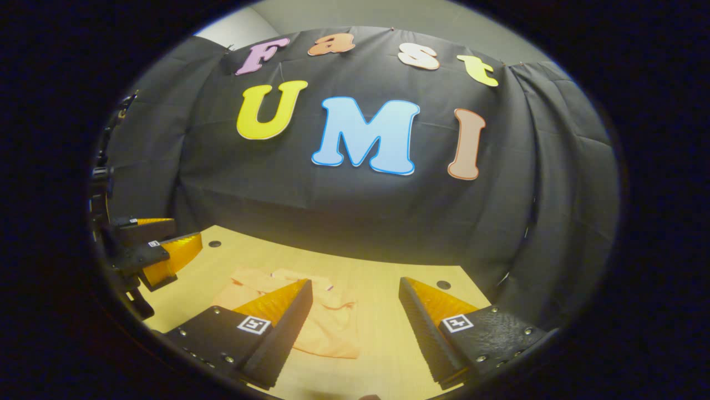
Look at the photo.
Say whether the spot at pixel x=434, y=117 is located less than 100 cm from the camera that shot this.
Answer:
Yes.
Which has more distance from the camera: the spot at pixel x=406, y=321 or the spot at pixel x=323, y=253?
Answer:
The spot at pixel x=323, y=253.
Work out how far the spot at pixel x=356, y=191 is from the camera's viewpoint. In cm, please.
Answer:
Around 59.2 cm.
What's the distance from my viewpoint to the spot at pixel x=357, y=283, in cm?
Answer:
Around 48.5 cm.
How far would I have to move to get from the spot at pixel x=357, y=283 to the spot at pixel x=356, y=191 in a straight line, in cm?
Answer:
Around 33.4 cm.
depth of the spot at pixel x=485, y=195
In cm, please.
Answer:
Around 56.2 cm.
Depth of the spot at pixel x=334, y=241 from the viewer, in cm?
Answer:
Around 62.5 cm.
Based on this photo, what's the distance between the spot at pixel x=334, y=241 and the spot at pixel x=434, y=117, in cm?
Answer:
Around 63.4 cm.
